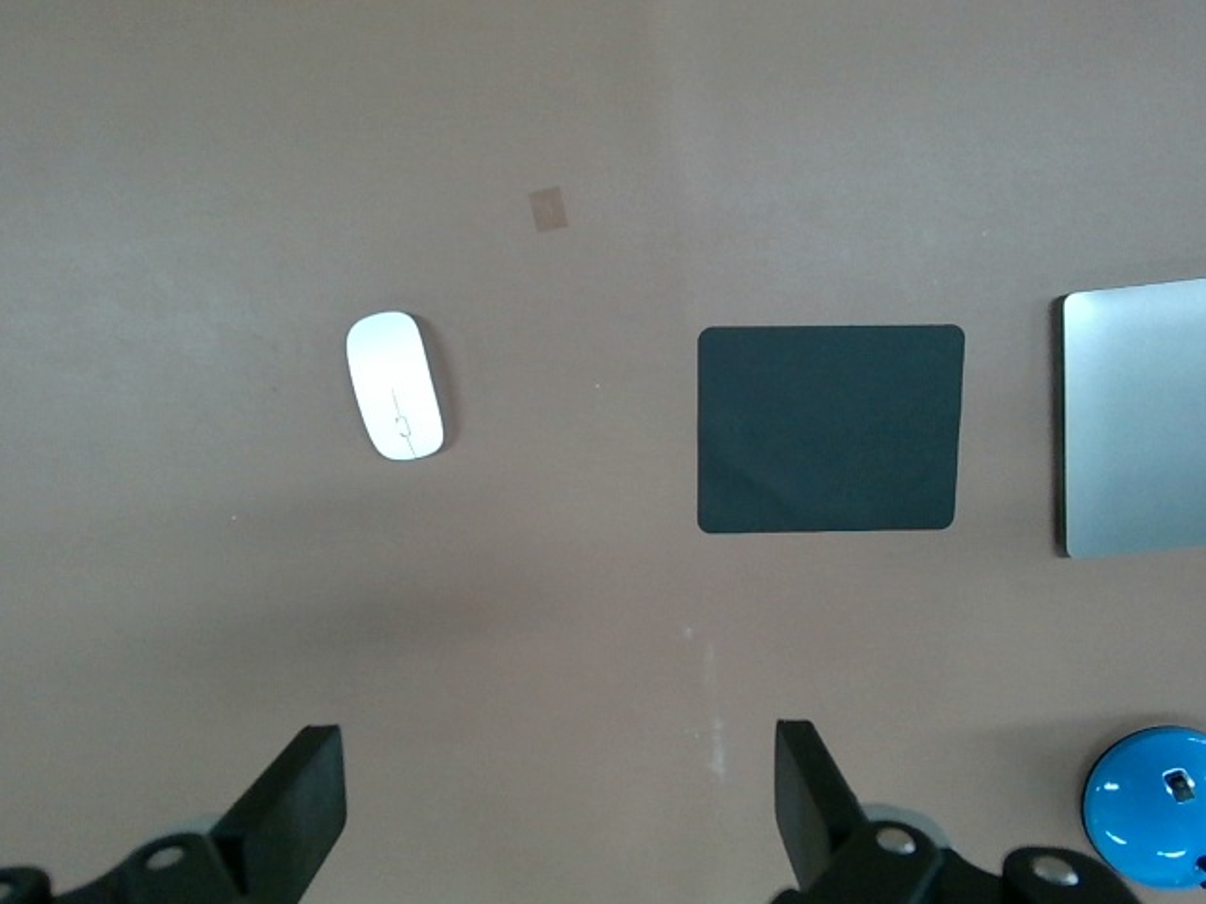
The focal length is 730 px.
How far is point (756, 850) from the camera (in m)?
0.64
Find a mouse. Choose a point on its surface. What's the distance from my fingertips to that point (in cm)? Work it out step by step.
Where the fingertips would meet: at (563, 736), depth ~ 16.4 cm
Mouse: at (387, 356), depth ~ 55.4 cm
Forward = object depth - fingertip depth = 55.4 - 16.4 = 39.0 cm
Right of the fingertips ~ -15.8 cm
Down from the fingertips ~ -14.1 cm
Total distance = sqrt(forward**2 + right**2 + down**2) = sqrt(39.0**2 + (-15.8)**2 + (-14.1)**2) = 44.4 cm
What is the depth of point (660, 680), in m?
0.61
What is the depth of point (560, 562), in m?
0.59
